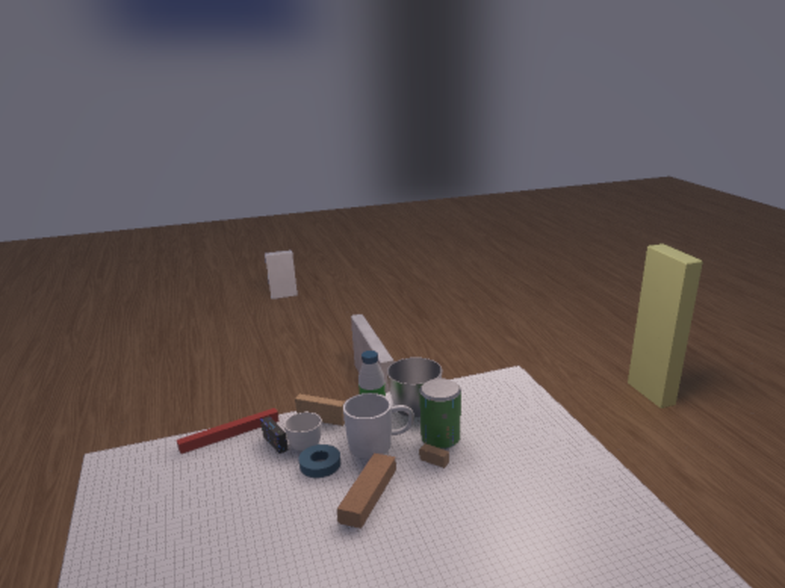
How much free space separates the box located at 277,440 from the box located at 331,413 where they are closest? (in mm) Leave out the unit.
64
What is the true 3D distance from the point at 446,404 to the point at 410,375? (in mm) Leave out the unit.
218
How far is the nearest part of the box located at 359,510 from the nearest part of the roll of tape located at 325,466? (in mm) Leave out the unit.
58
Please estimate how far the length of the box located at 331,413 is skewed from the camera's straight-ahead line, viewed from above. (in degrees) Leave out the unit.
67
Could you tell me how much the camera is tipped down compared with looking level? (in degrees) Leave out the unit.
22
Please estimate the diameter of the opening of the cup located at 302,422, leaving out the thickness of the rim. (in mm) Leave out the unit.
63
